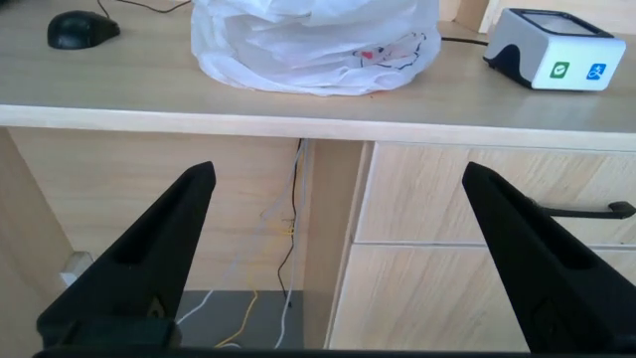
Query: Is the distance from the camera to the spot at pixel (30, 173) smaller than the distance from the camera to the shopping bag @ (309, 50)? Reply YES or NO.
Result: NO
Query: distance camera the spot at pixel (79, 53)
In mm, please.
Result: 322
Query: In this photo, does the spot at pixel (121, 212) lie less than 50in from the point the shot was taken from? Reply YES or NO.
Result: YES
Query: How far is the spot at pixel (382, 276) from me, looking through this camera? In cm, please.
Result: 44.5
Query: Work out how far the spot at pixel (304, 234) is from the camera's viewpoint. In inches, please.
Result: 34.0
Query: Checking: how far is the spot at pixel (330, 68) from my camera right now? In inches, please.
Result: 9.6
